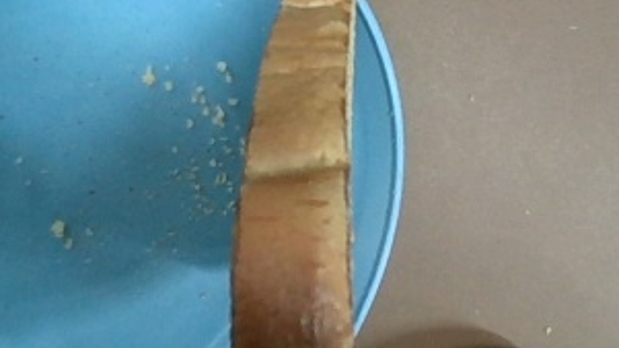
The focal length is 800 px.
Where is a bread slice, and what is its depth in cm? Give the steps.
Pixel: (295, 211)
Edge pixels: (244, 190), (348, 190)
Span in pixels = 348 - 244 = 104 px
Actual span ~ 1.6 cm
Depth = focal length * actual span / span in pixels = 800 * 1.6 / 104 = 12.3 cm
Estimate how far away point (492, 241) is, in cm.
33.2
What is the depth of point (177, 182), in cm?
24.7
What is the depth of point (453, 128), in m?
0.31
